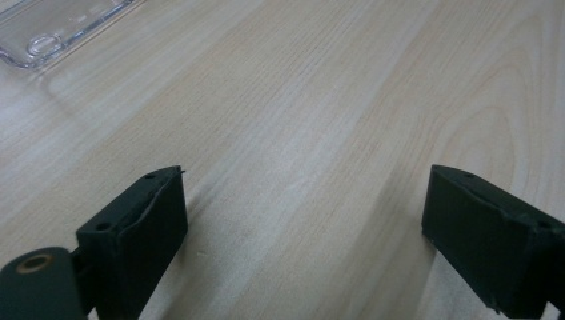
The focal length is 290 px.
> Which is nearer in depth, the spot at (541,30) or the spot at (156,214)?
The spot at (156,214).
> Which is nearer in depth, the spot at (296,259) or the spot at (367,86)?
The spot at (296,259).
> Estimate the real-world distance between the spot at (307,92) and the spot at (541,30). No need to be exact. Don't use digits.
Fifteen centimetres.
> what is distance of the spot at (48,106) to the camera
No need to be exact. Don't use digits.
Thirteen centimetres.
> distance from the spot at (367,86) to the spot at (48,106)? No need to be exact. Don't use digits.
Fourteen centimetres.
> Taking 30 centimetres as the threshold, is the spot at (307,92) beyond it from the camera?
No.
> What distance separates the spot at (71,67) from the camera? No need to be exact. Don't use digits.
Fourteen centimetres.
